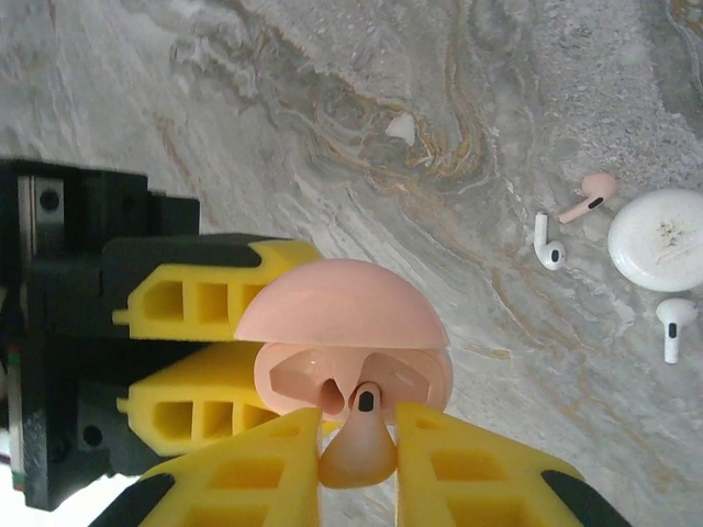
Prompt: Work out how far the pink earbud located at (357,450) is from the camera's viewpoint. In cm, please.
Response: Estimated at 7.6 cm.

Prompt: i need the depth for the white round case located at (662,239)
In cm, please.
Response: It's roughly 19.9 cm from the lens.

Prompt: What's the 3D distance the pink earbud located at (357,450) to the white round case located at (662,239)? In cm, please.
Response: About 19.4 cm, straight-line.

